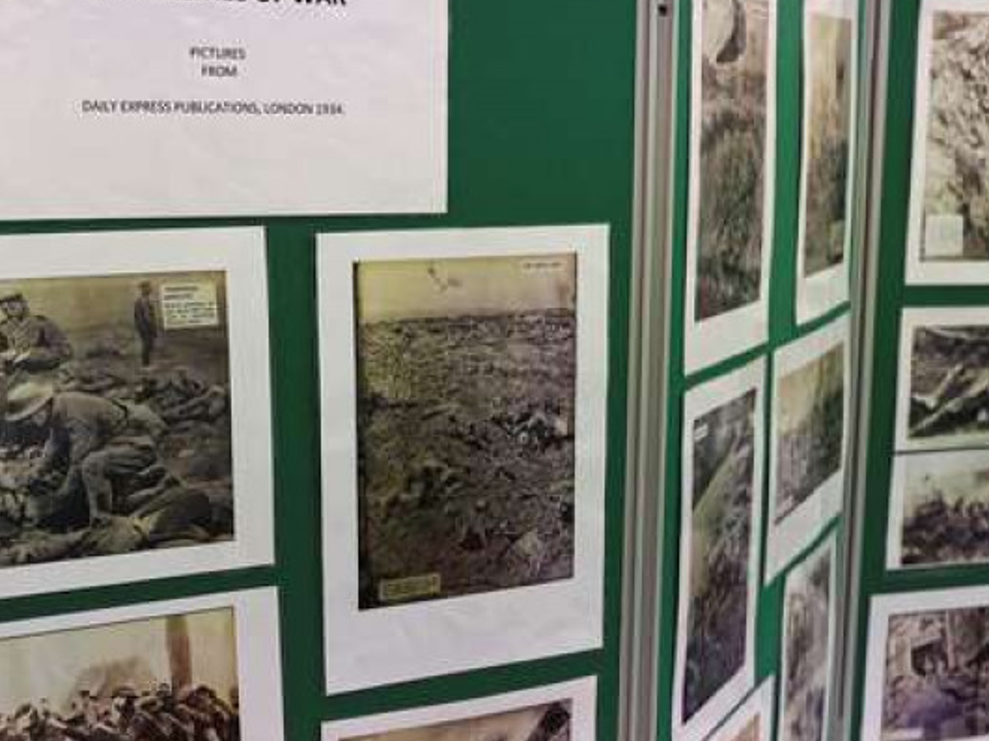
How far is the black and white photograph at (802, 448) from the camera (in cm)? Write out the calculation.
Edges: (848, 317), (769, 579)
Real size ≈ 29.2 cm
Size in the image = √((848 - 769)² + (579 - 317)²) = 274 px
Focal length ≈ 1630 px
Distance = focal length · real size / size in the image = 1630 · 29.2 / 274 = 173.7 cm
